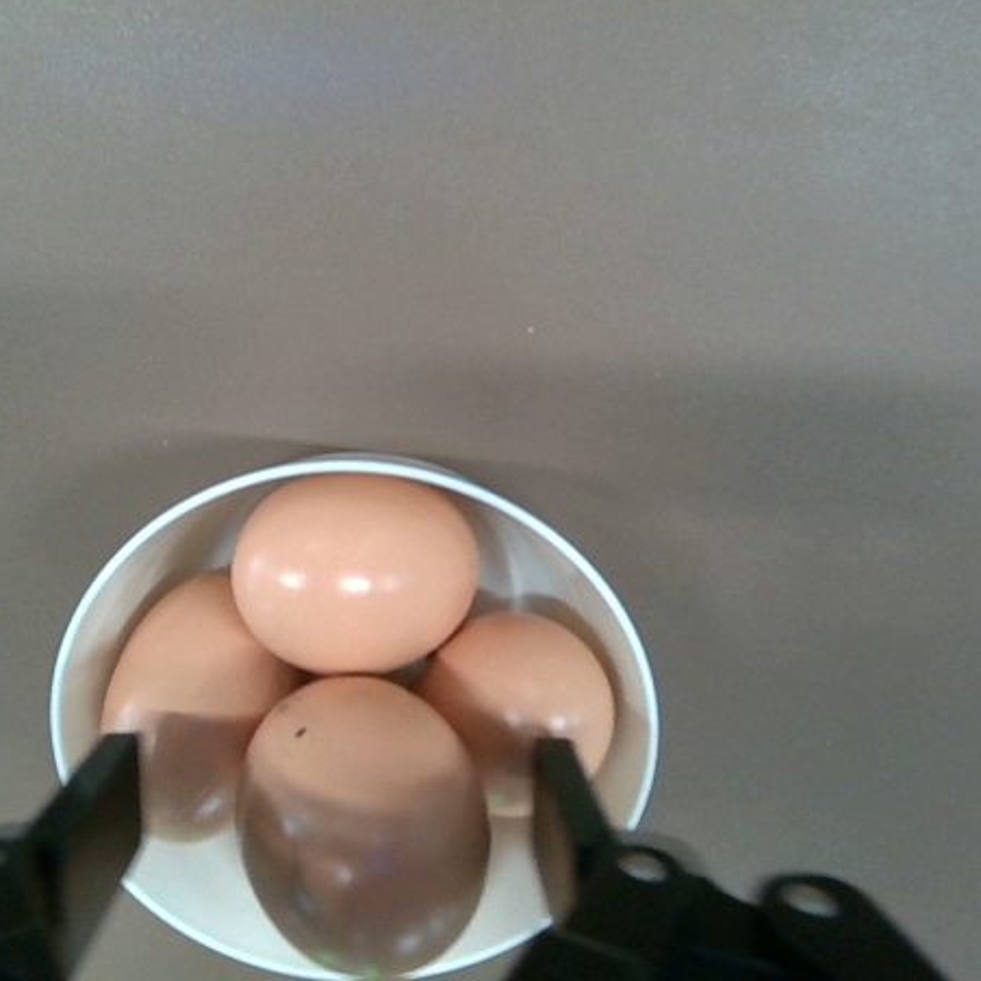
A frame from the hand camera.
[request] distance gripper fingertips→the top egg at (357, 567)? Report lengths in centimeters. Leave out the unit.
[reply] 4
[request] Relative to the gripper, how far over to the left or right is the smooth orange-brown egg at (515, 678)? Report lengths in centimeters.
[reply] right by 3
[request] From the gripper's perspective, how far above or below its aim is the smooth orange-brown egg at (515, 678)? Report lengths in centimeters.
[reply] up by 2
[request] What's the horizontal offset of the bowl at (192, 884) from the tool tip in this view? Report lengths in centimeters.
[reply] left by 3
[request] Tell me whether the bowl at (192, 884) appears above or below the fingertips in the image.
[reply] below
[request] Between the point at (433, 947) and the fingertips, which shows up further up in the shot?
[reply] the fingertips
